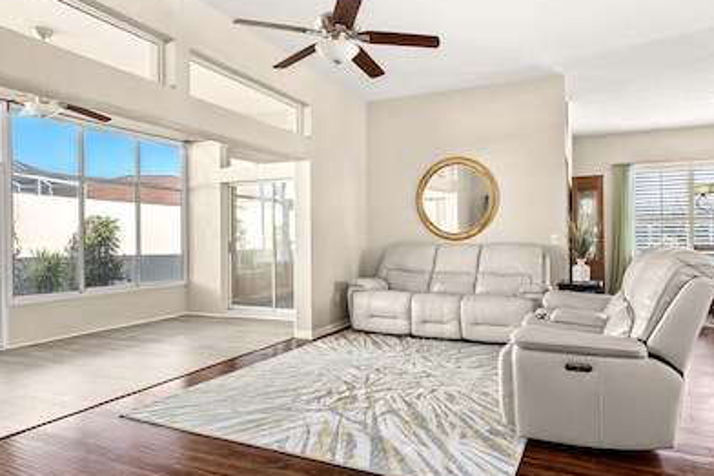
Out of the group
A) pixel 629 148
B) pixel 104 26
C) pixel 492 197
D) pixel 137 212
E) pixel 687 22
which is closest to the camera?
pixel 104 26

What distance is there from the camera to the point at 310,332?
5.48 m

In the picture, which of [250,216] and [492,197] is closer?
[492,197]

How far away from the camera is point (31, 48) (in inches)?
112

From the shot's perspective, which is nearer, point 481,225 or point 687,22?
point 687,22

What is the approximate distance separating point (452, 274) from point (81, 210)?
4691 mm

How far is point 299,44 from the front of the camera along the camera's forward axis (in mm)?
4774

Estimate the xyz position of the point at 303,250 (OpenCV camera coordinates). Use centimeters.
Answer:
(-59, 15, 558)

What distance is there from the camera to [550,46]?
4.77 metres

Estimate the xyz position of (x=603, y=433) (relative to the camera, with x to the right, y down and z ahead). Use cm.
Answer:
(127, 100, 247)

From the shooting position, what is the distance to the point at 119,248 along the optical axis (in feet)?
22.4

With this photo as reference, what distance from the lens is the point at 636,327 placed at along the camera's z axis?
2.67m

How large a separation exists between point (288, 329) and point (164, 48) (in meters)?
3.47

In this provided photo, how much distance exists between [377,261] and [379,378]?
2.91 meters

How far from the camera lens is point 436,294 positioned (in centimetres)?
538

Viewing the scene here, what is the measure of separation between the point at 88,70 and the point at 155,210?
4382 millimetres

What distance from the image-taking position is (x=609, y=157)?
28.4ft

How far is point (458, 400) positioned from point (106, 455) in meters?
2.13

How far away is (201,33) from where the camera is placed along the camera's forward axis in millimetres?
4018

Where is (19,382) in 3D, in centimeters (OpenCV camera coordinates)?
(-268, 115, 403)

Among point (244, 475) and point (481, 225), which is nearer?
point (244, 475)

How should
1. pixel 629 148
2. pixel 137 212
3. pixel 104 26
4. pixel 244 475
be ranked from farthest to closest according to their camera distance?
pixel 629 148 → pixel 137 212 → pixel 104 26 → pixel 244 475

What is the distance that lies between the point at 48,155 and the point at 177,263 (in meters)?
2.29
